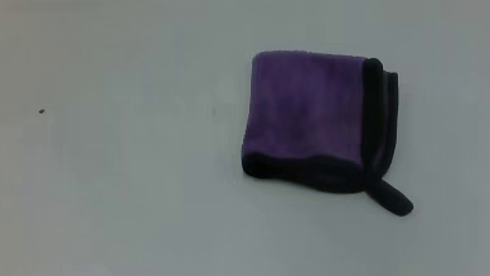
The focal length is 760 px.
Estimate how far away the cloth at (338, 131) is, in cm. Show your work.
Real span ≈ 11.1 cm
Edges: (247, 120), (396, 138)
Span in the image = sqrt((396 - 247)^2 + (138 - 120)^2) = 150 px
Distance from the camera = focal length * real span / span in the image = 760 * 11.1 / 150 = 56.2 cm
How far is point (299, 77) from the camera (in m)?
0.586
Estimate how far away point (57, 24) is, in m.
0.641
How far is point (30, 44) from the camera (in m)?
0.629
